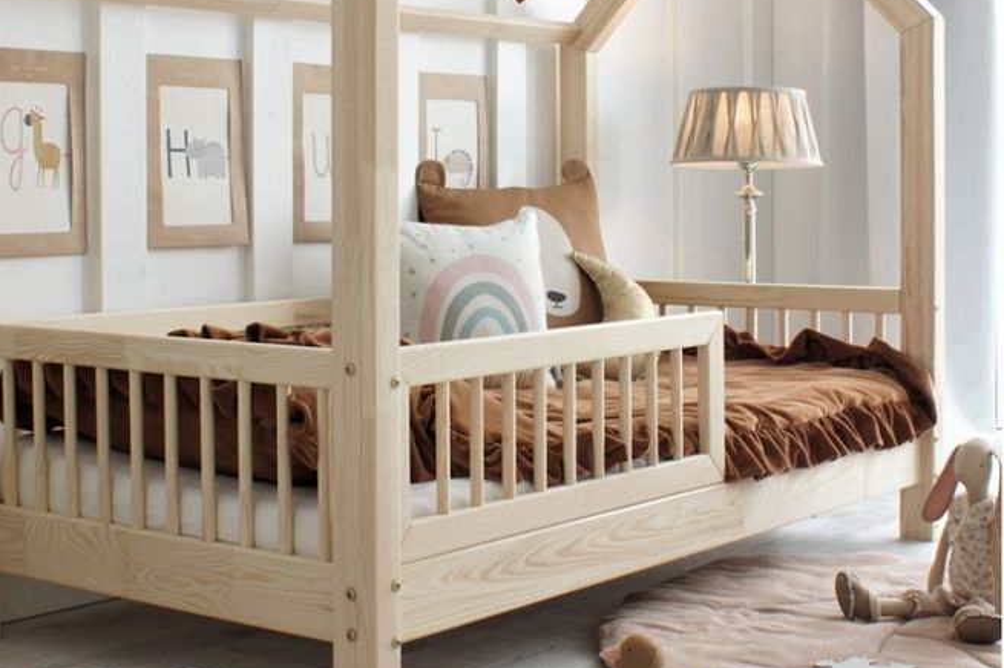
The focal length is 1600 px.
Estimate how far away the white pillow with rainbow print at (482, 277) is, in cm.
302.0
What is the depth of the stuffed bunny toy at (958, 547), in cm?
257.6
